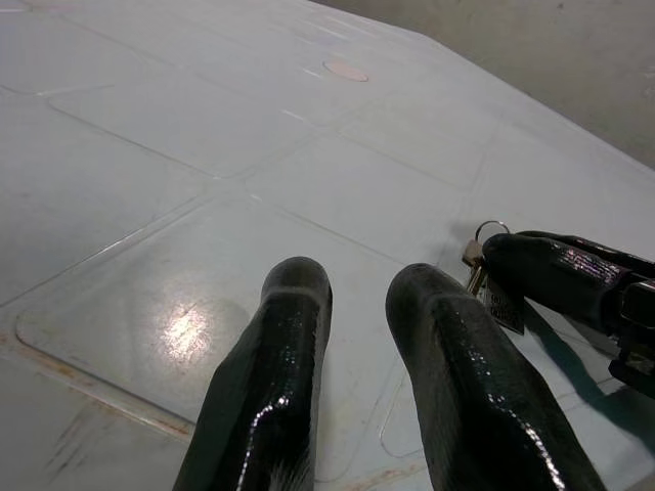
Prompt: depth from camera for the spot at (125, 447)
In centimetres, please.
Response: ~9.1 centimetres.

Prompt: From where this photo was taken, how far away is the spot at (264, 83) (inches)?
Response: ~11.9 inches.

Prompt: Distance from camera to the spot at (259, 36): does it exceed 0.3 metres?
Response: Yes.

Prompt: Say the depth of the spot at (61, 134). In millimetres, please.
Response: ~173 millimetres.

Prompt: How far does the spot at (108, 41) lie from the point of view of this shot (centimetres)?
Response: ~27.1 centimetres.

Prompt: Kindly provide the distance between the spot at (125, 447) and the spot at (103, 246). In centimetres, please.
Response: ~6.8 centimetres.

